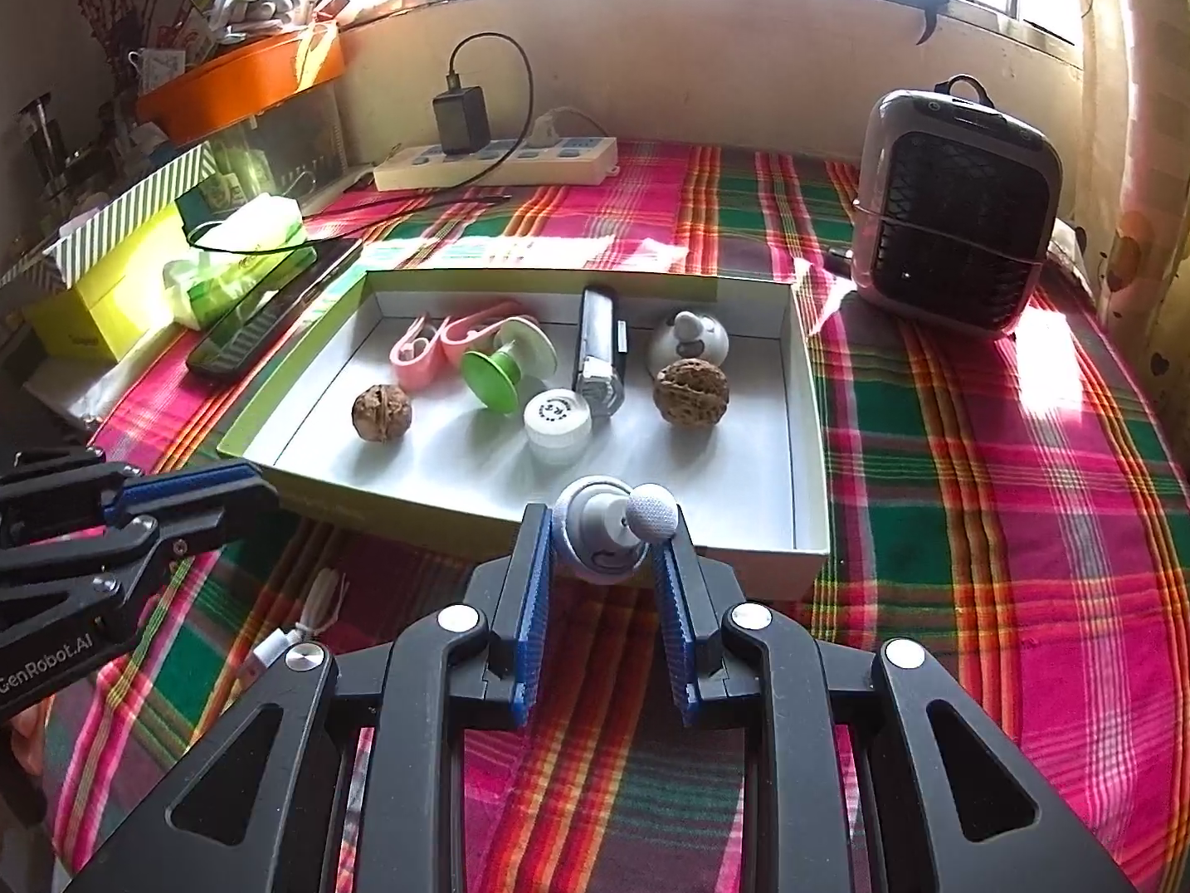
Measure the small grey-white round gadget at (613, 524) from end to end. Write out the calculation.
True span ≈ 2.4 cm
Endpoints: (603, 584), (621, 481)
Span in the image = √((621 − 603)² + (584 − 481)²) = 105 px
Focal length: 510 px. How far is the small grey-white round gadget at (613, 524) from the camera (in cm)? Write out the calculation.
Distance from the camera = focal length × true span / span in the image = 510 × 2.4 / 105 = 11.7 cm
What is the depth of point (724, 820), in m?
0.107
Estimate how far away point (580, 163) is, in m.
0.418
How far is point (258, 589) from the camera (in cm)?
17.0
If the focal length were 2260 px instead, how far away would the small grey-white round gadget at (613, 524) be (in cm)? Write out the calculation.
Distance from the camera = focal length × true span / span in the image = 2260 × 2.4 / 105 = 51.7 cm
